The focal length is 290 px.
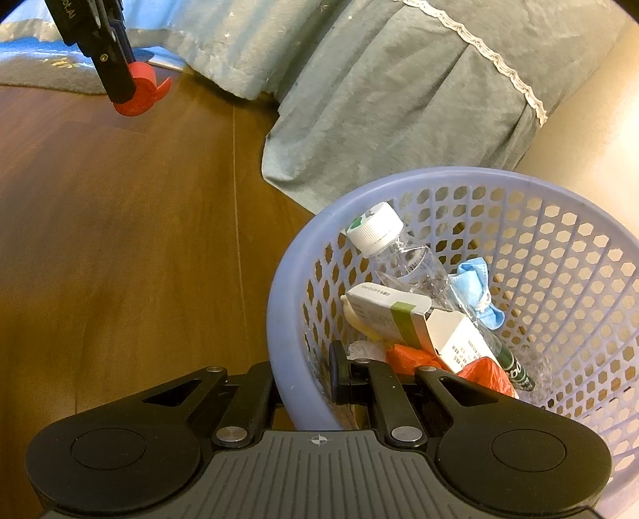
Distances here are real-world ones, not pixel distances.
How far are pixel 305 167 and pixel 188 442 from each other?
428 millimetres

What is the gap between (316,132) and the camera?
0.400m

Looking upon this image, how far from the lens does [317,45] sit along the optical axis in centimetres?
52.1

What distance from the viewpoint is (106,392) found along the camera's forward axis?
157 mm

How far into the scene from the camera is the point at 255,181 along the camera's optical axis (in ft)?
1.379

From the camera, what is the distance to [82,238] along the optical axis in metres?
0.207

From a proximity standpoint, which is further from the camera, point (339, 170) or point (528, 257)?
point (339, 170)

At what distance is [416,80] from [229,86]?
1.348 feet

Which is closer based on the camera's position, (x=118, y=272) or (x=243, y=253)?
(x=118, y=272)

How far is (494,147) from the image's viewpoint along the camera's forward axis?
1.148 feet

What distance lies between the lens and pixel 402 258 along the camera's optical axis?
0.157 metres

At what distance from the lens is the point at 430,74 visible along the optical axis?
1.061ft

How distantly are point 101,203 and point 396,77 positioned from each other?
15.95 inches

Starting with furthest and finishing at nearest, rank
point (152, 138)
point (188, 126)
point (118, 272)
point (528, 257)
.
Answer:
point (188, 126) > point (152, 138) > point (118, 272) > point (528, 257)

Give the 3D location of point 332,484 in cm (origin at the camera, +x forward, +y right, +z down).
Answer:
(4.2, 0.3, 3.5)

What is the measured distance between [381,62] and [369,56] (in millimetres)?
19

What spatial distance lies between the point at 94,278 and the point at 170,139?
0.268m

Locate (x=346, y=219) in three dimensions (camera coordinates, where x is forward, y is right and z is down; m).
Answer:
(0.168, 0.017, -0.032)

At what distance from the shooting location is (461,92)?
0.317 meters

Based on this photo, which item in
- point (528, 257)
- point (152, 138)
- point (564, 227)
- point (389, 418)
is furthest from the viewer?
point (152, 138)

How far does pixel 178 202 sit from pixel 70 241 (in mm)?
136

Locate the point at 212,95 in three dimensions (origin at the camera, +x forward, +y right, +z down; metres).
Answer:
(0.555, -0.238, -0.410)

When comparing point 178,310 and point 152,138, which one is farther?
point 152,138
